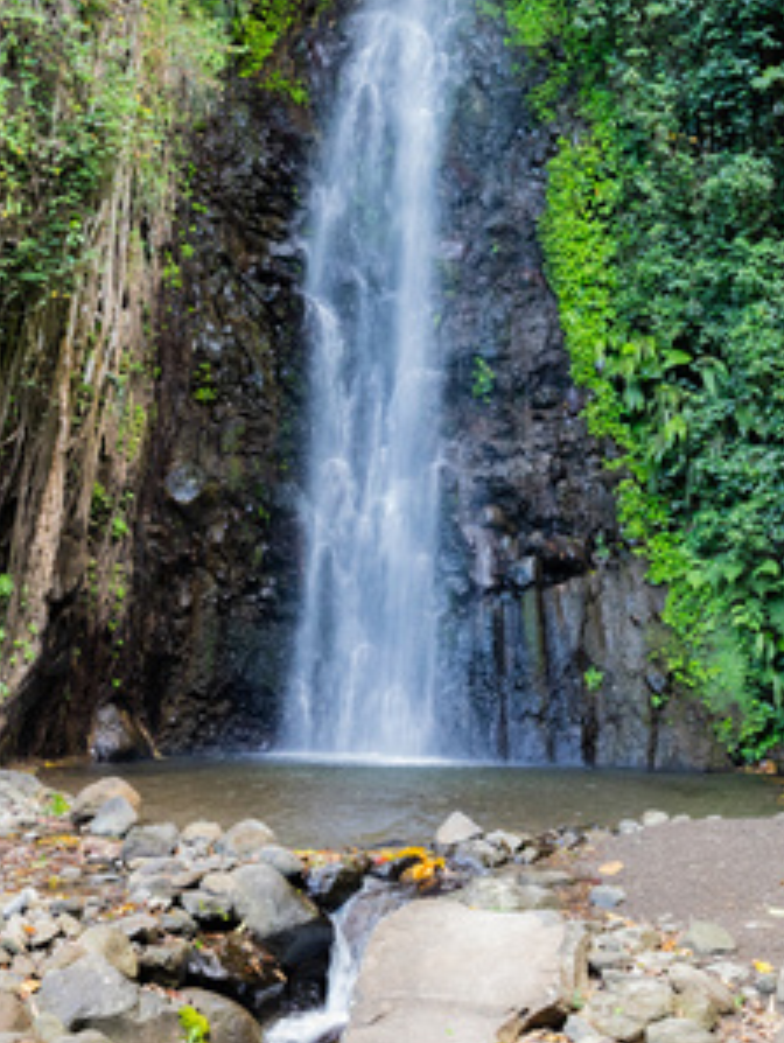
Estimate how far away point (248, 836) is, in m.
5.500
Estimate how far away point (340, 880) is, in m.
5.070
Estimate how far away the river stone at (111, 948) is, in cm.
397.6
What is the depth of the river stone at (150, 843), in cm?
537.1
